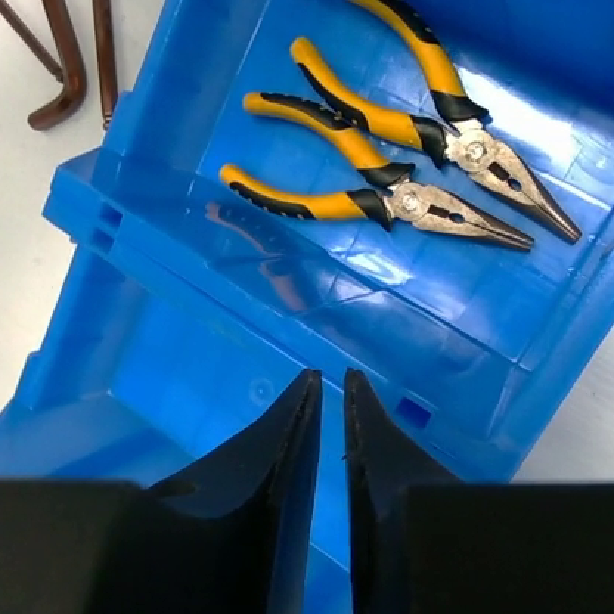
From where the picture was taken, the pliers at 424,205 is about twenty-seven centimetres away.
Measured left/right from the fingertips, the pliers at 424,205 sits four centimetres right.
